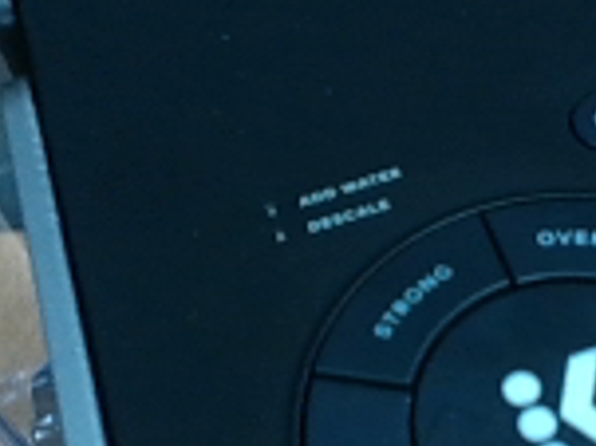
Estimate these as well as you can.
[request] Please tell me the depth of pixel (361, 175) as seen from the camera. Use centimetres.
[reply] 17.1 cm
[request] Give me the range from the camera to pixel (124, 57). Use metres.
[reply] 0.193 m
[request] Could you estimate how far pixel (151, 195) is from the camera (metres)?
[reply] 0.175 m
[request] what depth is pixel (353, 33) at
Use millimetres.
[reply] 189 mm
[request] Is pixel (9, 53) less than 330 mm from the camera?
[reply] Yes
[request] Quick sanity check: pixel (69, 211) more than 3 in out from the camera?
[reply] Yes
